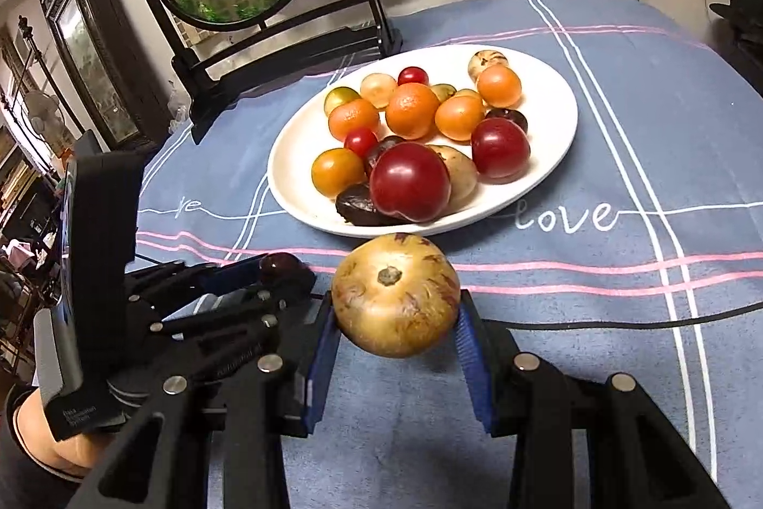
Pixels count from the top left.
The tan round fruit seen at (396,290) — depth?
108mm

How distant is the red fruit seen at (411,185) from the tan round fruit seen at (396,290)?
64mm

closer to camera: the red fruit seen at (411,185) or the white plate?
The red fruit

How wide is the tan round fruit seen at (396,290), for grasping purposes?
44mm

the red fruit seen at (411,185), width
41mm

